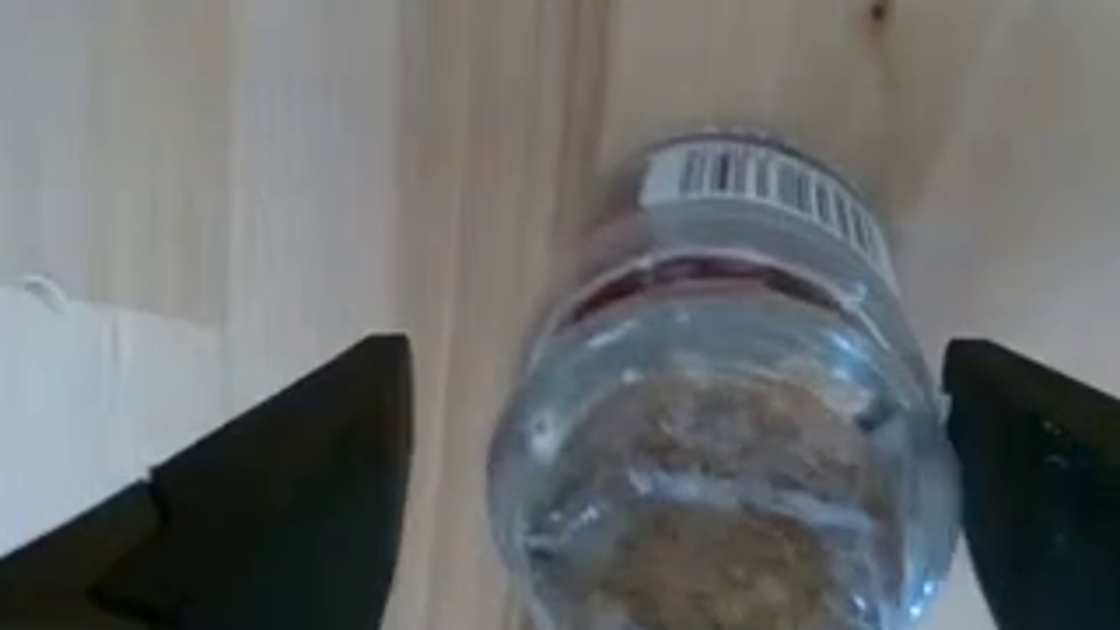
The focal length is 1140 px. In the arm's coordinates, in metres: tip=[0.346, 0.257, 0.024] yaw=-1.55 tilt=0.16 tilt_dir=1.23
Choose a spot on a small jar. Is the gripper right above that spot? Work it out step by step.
Small jar: pixel (722, 481)
Where the gripper would land: (692, 389)
Gap right in the picture: about 0.003 m
Gap up in the picture: about 0.002 m
Picture right, in the arm's axes = (cos(yaw), sin(yaw)) = (cos(-1.55), sin(-1.55)) = (0.021, -1.000)
Picture up, in the arm's axes = (-sin(yaw), cos(yaw)) = (1.000, 0.021)
Move = gap right * picture right + gap up * picture up = 0.003 * (0.021, -1.000) + 0.002 * (1.000, 0.021) = (0.002, -0.003) m
Goal = tip + move = (0.346, 0.257) + (0.002, -0.003) = (0.348, 0.254) m
Length of the move = sqrt(0.002^2 + (-0.003)^2) = 0.004 m
Lined up (within 0.02 m)? 0.004 < 0.02, so yes
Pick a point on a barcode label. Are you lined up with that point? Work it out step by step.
Barcode label: pixel (701, 169)
Where the gripper would land: (692, 389)
Gap right in the picture: about -0.001 m
Gap up in the picture: about 0.016 m
Picture right, in the arm's axes = (cos(yaw), sin(yaw)) = (cos(-1.55), sin(-1.55)) = (0.021, -1.000)
Picture up, in the arm's axes = (-sin(yaw), cos(yaw)) = (1.000, 0.021)
Move = gap right * picture right + gap up * picture up = -0.001 * (0.021, -1.000) + 0.016 * (1.000, 0.021) = (0.016, 0.001) m
Goal = tip + move = (0.346, 0.257) + (0.016, 0.001) = (0.362, 0.258) m
Length of the move = sqrt(0.016^2 + 0.001^2) = 0.016 m
Lined up (within 0.02 m)? 0.016 < 0.02, so yes
